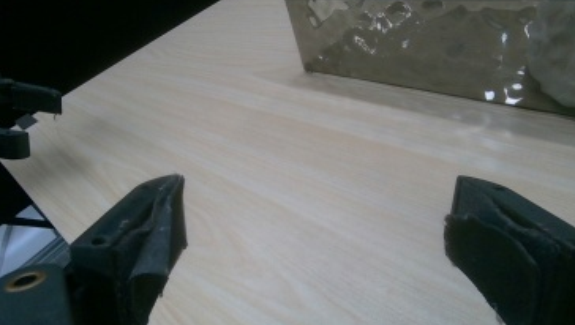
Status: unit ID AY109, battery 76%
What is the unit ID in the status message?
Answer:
AY109
If you measured from the camera, would pixel (128, 92) or pixel (226, 190) be closer?
Answer:
pixel (226, 190)
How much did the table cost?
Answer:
Can't tell from the photo.
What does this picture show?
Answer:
It shows a light wood-grain tabletop seen between dark gripper fingers, with a shiny, see-through greyish-brown object at the back.
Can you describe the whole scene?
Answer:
A pale wood-grain surface fills most of the view, with dark gripper fingers at the lower left and lower right. A shiny, translucent greyish-brown object sits at the upper right, and another dark piece of equipment pokes in at the left edge. The area beyond the table at the upper left is black.
Say whether pixel (536, 48) is located less than 9.7 cm from the camera that shot this. Answer yes or no.
Answer:
no
